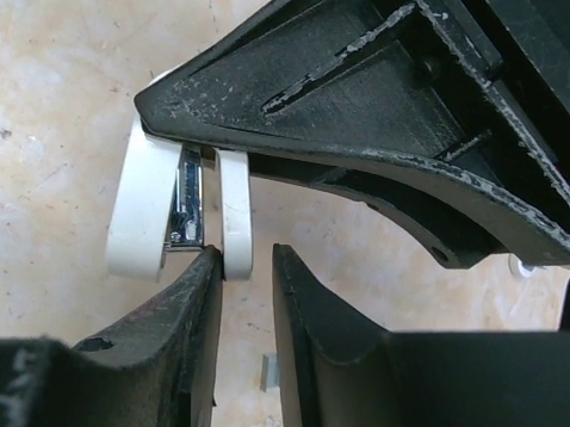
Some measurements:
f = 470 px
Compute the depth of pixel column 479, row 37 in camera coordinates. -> 120 mm.
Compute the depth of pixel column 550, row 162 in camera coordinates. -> 120 mm.
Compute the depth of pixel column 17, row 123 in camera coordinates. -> 190 mm.
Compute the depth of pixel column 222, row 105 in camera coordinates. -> 129 mm.
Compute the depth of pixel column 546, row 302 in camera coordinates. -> 420 mm.
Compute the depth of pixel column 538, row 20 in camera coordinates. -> 122 mm.
